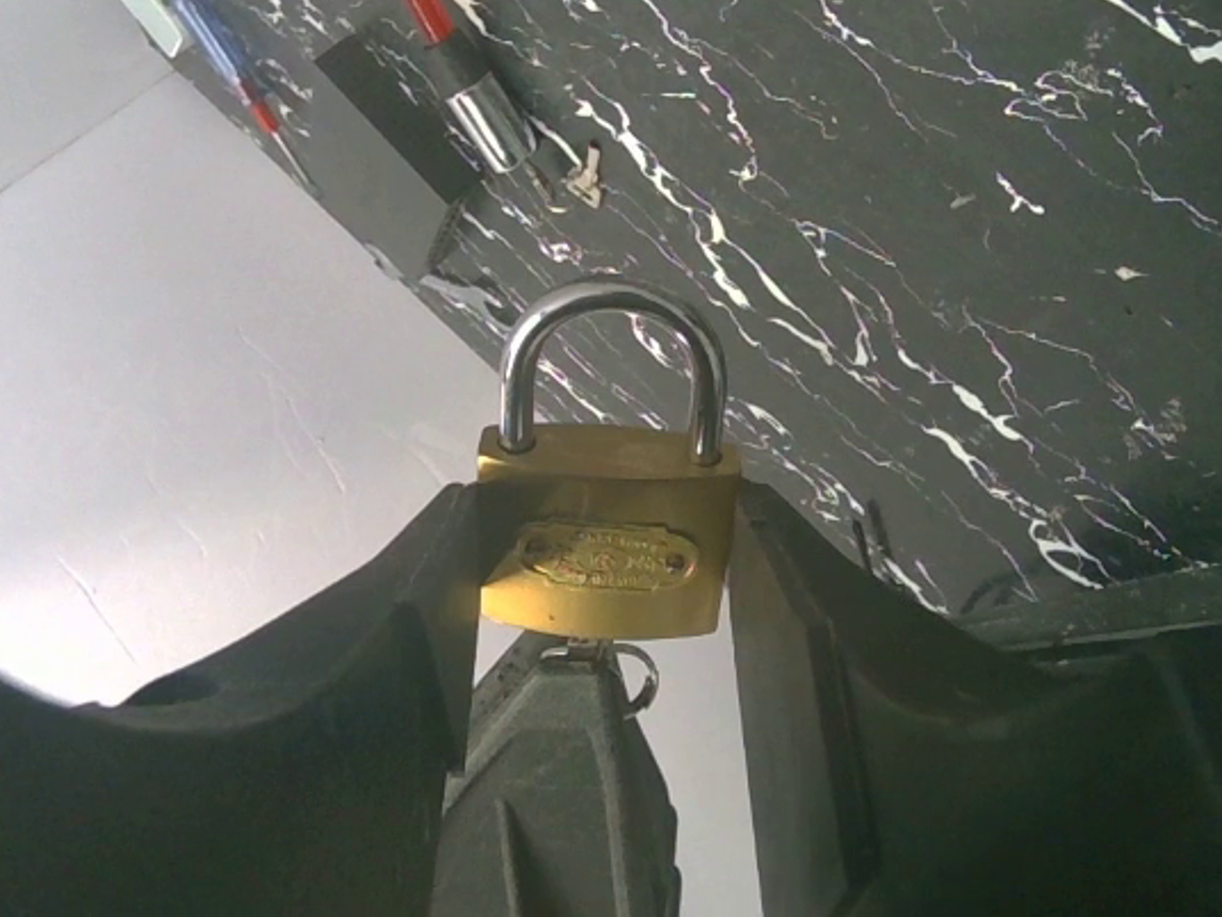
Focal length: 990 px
### Check whether the brass padlock at (607, 496) measures more than 0.07 meters from side to side. Answer yes or no.
No.

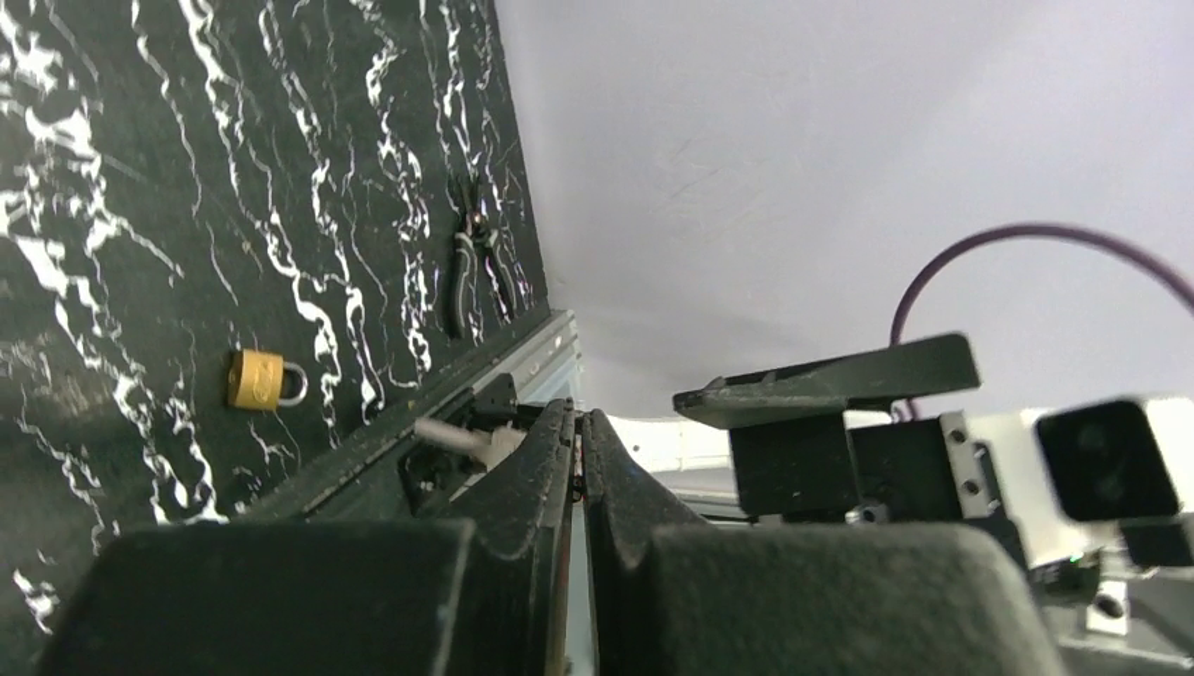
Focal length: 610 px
### Check whether the padlock at (259, 366) measures more than 0.022 meters from side to side. Answer yes or no.
Yes.

